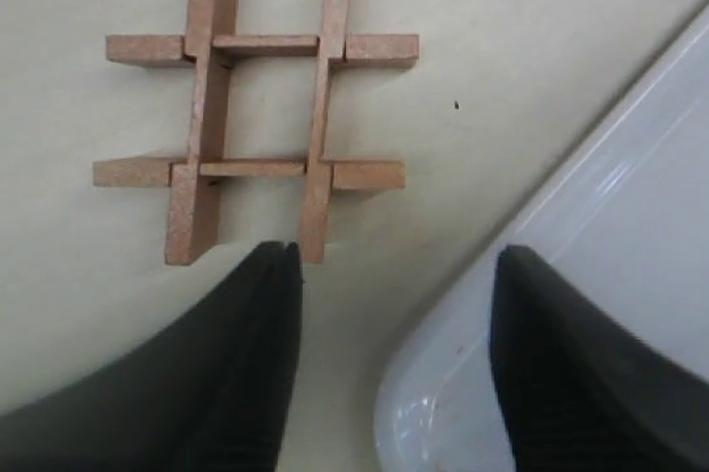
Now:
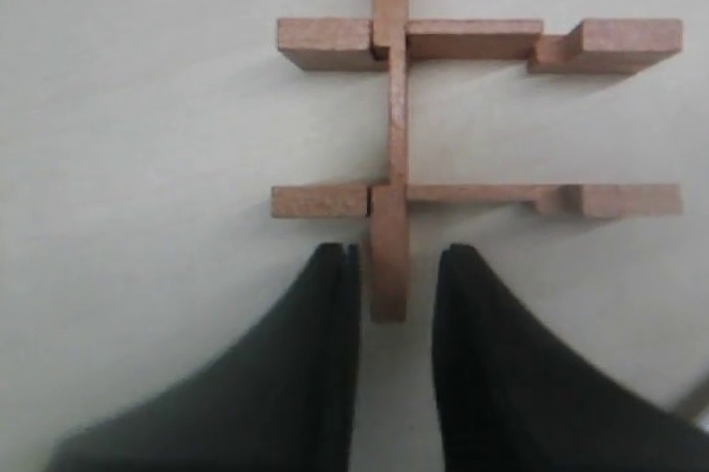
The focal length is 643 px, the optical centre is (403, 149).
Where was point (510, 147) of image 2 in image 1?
[307, 124]
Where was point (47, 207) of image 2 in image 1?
out of view
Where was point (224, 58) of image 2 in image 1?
[69, 67]
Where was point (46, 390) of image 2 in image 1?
out of view
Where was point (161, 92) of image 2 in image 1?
[19, 98]
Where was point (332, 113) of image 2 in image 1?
[163, 106]
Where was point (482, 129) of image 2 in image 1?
[285, 111]
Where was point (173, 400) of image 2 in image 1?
on the gripper
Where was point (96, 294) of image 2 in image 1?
out of view
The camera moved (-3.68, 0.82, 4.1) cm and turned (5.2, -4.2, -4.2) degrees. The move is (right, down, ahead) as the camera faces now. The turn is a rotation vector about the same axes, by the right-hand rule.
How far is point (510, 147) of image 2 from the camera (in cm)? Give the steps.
In image 1: (307, 124)
Lens distortion: small
With the camera's turn undone = (307, 124) rotated by (-5.2, 4.2, 4.2) degrees = (355, 177)
Disparity in x = 355 − 510 = -155 px
Pixels from centre = 355 − 403 = -48 px
Depth = (focal length × move right − pixels from centre × move ahead) ÷ disparity = (643 × (-3.68) − (-48) × 4.1) ÷ (-155) = (-2366.24 − (-196.8)) ÷ (-155) = -2169.44 ÷ (-155) = 14.0 cm
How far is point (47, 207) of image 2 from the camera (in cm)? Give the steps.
In image 1: out of view, so can't triangulate
Estimated depth ≈ 14.7 cm
